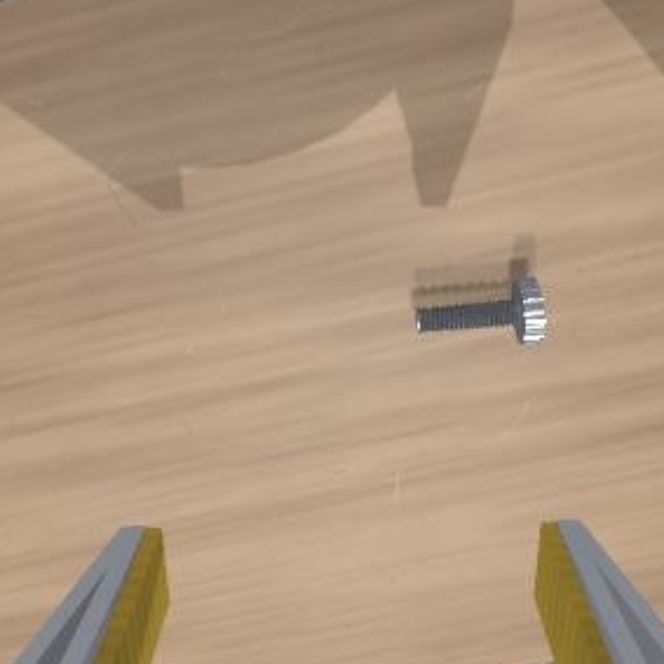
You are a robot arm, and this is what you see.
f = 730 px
### I need to center on the bolt. Shift left or right?
right

### Robot, how far forward along the gripper's pointing direction is the bolt from your fingertips? (Unit: cm)
7.2

